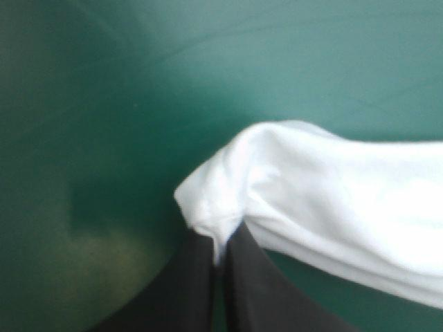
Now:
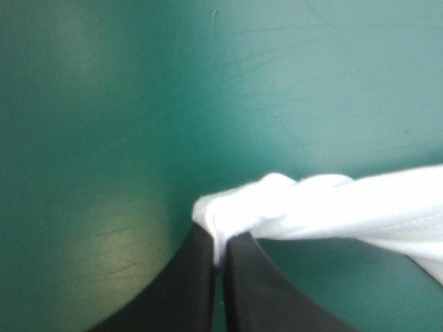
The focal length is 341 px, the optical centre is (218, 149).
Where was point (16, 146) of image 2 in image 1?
out of view
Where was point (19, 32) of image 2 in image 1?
out of view
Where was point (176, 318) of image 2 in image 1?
on the gripper
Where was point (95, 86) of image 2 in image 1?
out of view
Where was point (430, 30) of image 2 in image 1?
[258, 28]
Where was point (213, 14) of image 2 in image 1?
out of view
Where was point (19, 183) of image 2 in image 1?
out of view
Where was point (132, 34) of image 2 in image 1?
out of view
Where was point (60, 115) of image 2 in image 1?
out of view
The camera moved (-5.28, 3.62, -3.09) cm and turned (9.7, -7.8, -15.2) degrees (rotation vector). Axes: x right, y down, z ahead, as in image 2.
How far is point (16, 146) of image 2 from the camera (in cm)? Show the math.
Same point in image 1: out of view, so can't triangulate
Estimated depth ≈ 16.6 cm
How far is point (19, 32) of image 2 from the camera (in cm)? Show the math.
Same point in image 1: out of view, so can't triangulate
Estimated depth ≈ 17.2 cm
